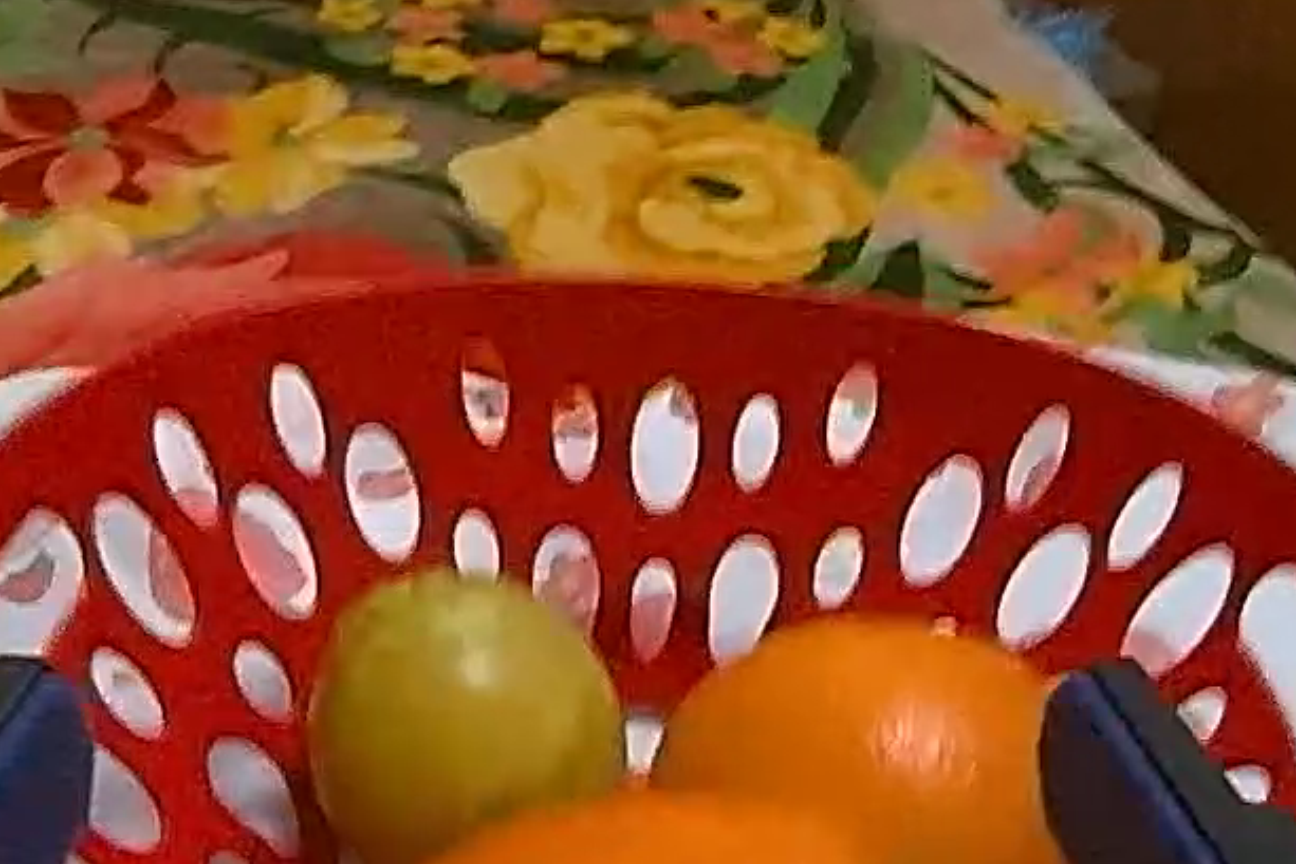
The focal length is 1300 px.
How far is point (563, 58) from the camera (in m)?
1.161
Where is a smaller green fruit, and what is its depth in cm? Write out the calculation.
Pixel: (459, 708)
Opposite edges: (312, 771), (589, 644)
Size in the image = √((589 − 312)² + (771 − 644)²) = 305 px
Actual size ≈ 5.5 cm
Distance = focal length × actual size ÷ size in the image = 1300 × 5.5 ÷ 305 = 23.4 cm
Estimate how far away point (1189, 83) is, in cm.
166.6
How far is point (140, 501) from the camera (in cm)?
22.6
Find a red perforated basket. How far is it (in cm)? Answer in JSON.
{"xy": [694, 461], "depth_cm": 29.3}
